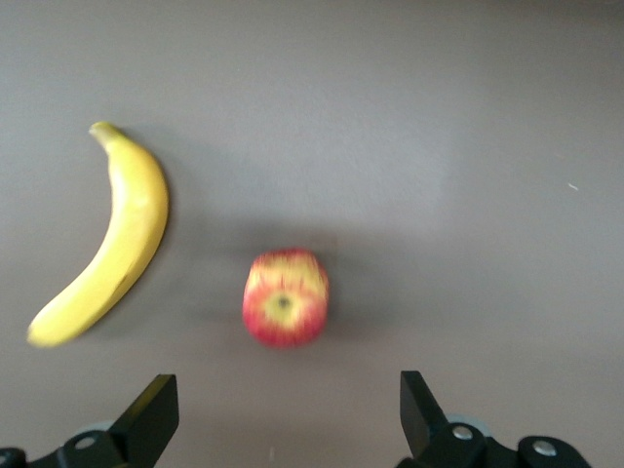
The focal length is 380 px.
The apple seen at <287, 288> doesn't move. Which way, right or left, does the banana seen at <139, 212> need to travel in the image to reach it? Answer: right
Is the width of the apple seen at <287, 288> larger than 0.1 m? Reply YES or NO. Answer: NO
Image-space vertical direction needed to move the banana seen at <139, 212> onto the apple seen at <287, 288>: up or down? Answer: down
